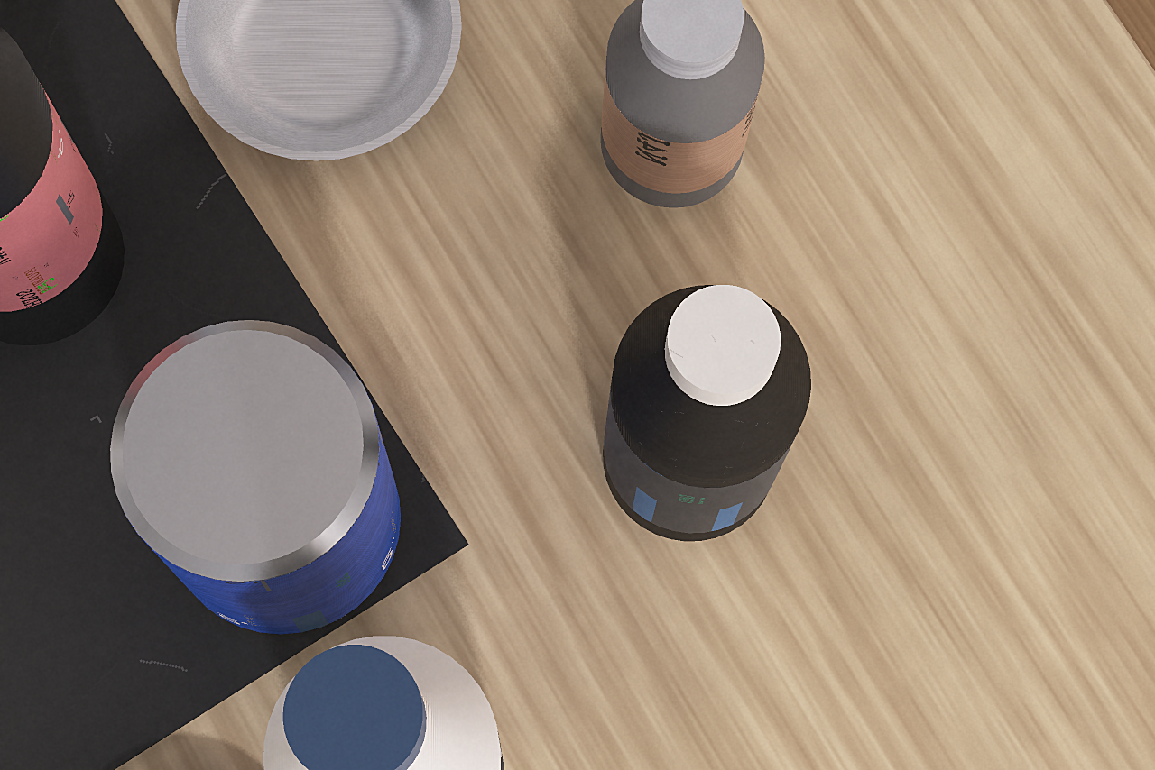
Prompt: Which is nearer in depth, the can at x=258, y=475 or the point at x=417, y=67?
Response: The can at x=258, y=475.

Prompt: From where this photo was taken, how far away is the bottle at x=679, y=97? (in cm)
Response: 68.3 centimetres.

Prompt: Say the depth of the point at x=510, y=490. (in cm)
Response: 73.8 centimetres.

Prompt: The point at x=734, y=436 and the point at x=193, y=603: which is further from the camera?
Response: The point at x=193, y=603.

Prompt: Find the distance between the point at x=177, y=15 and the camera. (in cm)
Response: 75.7 centimetres.

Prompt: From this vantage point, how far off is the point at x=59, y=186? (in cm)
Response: 65.7 centimetres.

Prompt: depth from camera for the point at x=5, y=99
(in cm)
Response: 60.6 centimetres.

